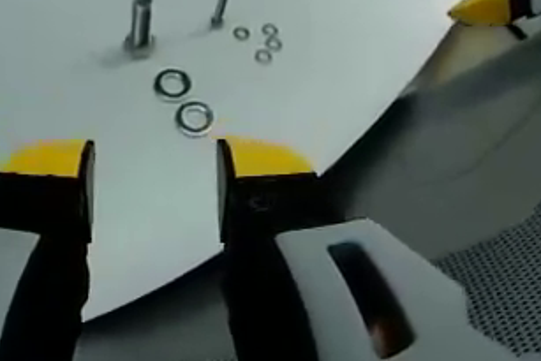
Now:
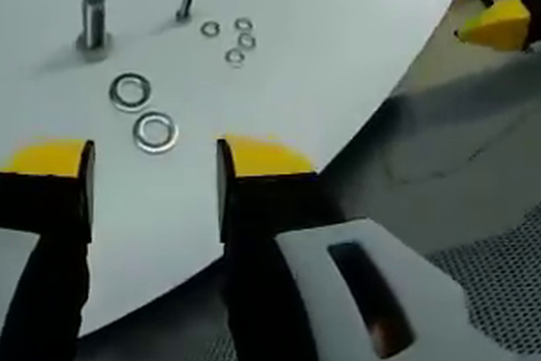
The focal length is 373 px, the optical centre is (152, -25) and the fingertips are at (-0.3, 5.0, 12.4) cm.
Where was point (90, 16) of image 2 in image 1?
[139, 16]
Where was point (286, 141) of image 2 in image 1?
[287, 142]
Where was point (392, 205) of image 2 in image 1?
[405, 192]
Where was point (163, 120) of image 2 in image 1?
[201, 109]
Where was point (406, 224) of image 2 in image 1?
[418, 217]
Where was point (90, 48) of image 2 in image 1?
[137, 46]
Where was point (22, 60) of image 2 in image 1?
[72, 57]
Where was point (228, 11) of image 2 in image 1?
[256, 18]
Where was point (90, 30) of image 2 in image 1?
[138, 30]
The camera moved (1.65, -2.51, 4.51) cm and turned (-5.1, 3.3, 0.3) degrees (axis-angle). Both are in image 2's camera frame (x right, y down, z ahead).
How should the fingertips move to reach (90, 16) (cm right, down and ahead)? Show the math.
Match in image 1: (139, 16)
Lens distortion: small
Corrected for the turn = (139, 16) rotated by (5.1, -3.3, -0.3) degrees = (118, -17)
Disparity in y = -17 - 16 = -33 px
Pixels from centre = -17 - (-25) = 8 px
Depth = (focal length * move down - pixels from centre * move ahead) / disparity = (373 * (-2.51) - 8 * 4.51) / (-33) = (-936.23 - 36.08) / (-33) = -972.31 / (-33) = 29.5 cm
Right of the camera = (x - centre x) * depth / focal length = (90 - 152) * 29.5 / 373 = -4.9 cm
Down from the camera = (y - centre y) * depth / focal length = (16 - (-25)) * 29.5 / 373 = 3.2 cm
From the fingertips = (right, down, depth) - fingertips = (-4.9, 3.2, 29.5) - (-0.3, 5.0, 12.4) = (-4.6, -1.8, 17.1) cm
Between the fingers? no
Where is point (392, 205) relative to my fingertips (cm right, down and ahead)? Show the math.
Match in image 1: (405, 192)
Lens distortion: too large to triangulate
Depth: about 21.8 cm
Right of the camera: about 19.9 cm
Down from the camera: about 19.1 cm
From the fingertips = (right, down, depth) - fingertips = (19.9, 19.1, 21.8) - (-0.3, 5.0, 12.4) = (20.2, 14.1, 9.4) cm
Between the fingers? no
